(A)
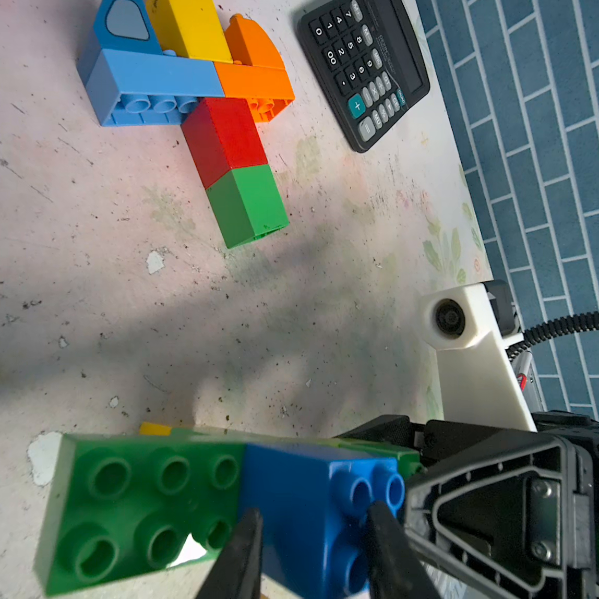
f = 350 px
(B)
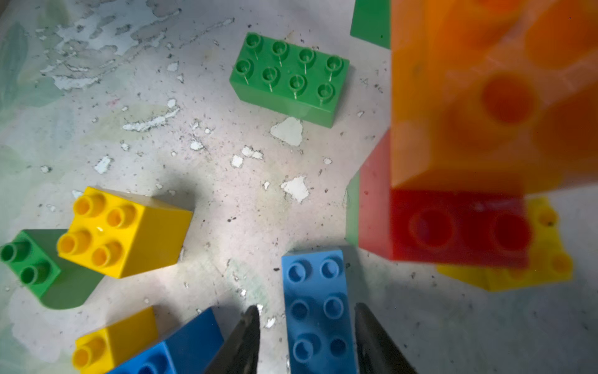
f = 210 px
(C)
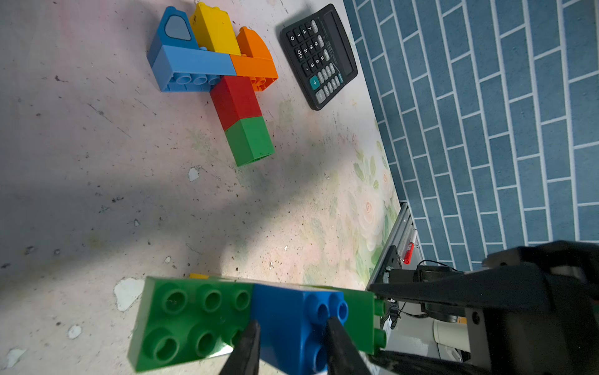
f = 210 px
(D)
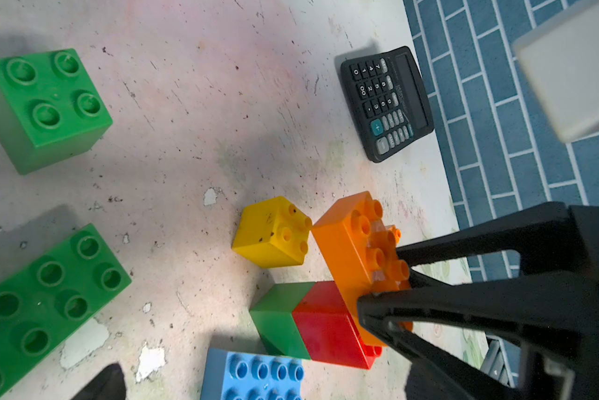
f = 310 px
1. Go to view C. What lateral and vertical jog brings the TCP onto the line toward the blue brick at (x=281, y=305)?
About 0.5 centimetres left and 0.5 centimetres up.
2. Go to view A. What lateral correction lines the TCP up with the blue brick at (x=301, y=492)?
Close to 0.3 centimetres left.
